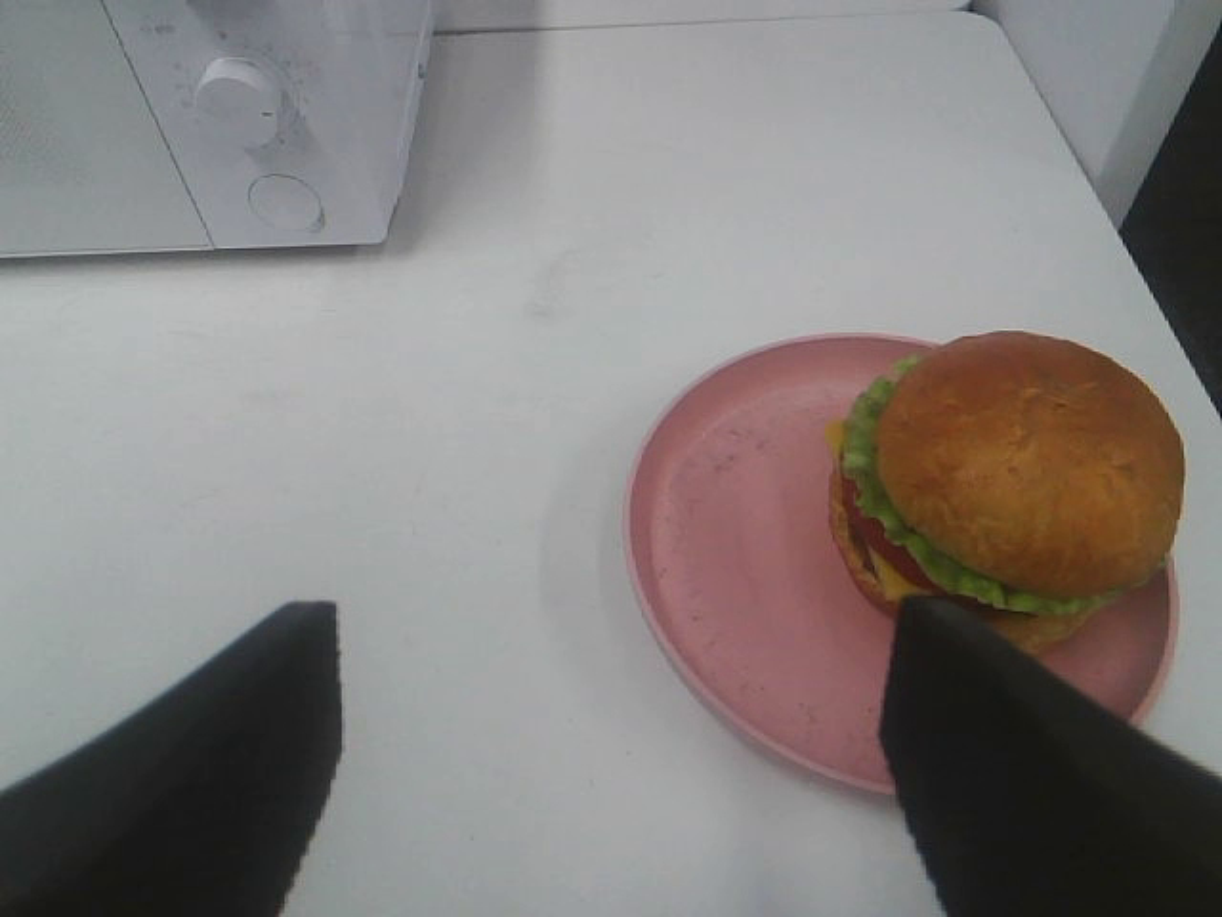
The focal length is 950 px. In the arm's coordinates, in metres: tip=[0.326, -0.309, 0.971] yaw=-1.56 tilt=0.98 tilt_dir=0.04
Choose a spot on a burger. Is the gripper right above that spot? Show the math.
Burger: at (1011, 484)
Spot straight below the gripper: below the picture
Gap right in the picture ≈ 0.117 m
Gap up in the picture ≈ 0.105 m
Picture right, in the arm's axes = (cos(yaw), sin(yaw)) = (cos(-1.56), sin(-1.56)) = (0.011, -1.000)
Picture up, in the arm's axes = (-sin(yaw), cos(yaw)) = (1.000, 0.011)
Move = gap right × picture right + gap up × picture up = 0.117 × (0.011, -1.000) + 0.105 × (1.000, 0.011) = (0.106, -0.116) m
Target = tip + move = (0.326, -0.309) + (0.106, -0.116) = (0.432, -0.425) m
Distance to move = √(0.106² + (-0.116)²) = 0.157 m
Lined up (within 0.02 m)? 0.157 ≥ 0.02, so no
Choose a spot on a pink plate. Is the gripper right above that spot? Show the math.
Pink plate: at (736, 553)
Spot straight below the gripper: below the picture
Gap right in the picture ≈ 0.048 m
Gap up in the picture ≈ 0.138 m
Picture right, in the arm's axes = (cos(yaw), sin(yaw)) = (cos(-1.56), sin(-1.56)) = (0.011, -1.000)
Picture up, in the arm's axes = (-sin(yaw), cos(yaw)) = (1.000, 0.011)
Move = gap right × picture right + gap up × picture up = 0.048 × (0.011, -1.000) + 0.138 × (1.000, 0.011) = (0.139, -0.046) m
Target = tip + move = (0.326, -0.309) + (0.139, -0.046) = (0.465, -0.355) m
Distance to move = √(0.139² + (-0.046)²) = 0.146 m
Lined up (within 0.02 m)? 0.146 ≥ 0.02, so no
